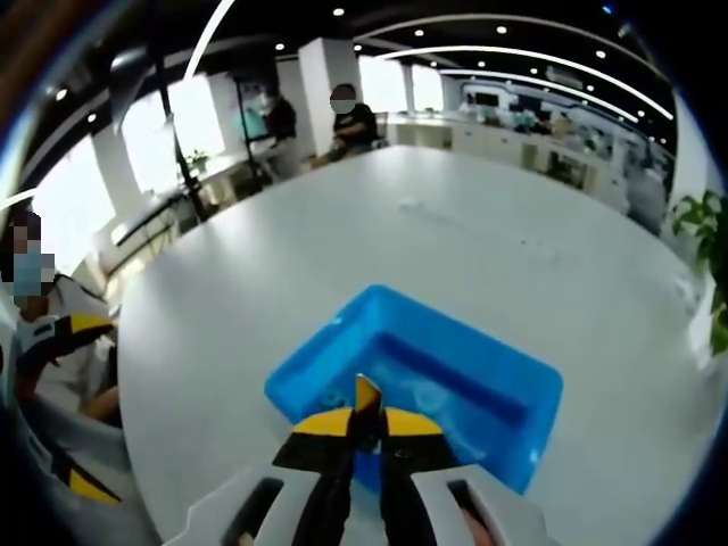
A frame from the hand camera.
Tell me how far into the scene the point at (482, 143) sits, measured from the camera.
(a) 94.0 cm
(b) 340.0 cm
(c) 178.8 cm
(c)
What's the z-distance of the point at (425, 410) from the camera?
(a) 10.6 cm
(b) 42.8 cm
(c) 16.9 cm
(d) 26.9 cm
(c)
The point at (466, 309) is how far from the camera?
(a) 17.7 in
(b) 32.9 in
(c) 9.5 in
(c)
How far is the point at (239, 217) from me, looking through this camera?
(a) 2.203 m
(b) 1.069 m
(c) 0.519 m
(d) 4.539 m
(c)
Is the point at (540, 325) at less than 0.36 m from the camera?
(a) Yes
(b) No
(a)
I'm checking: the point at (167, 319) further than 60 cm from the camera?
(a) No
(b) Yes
(a)
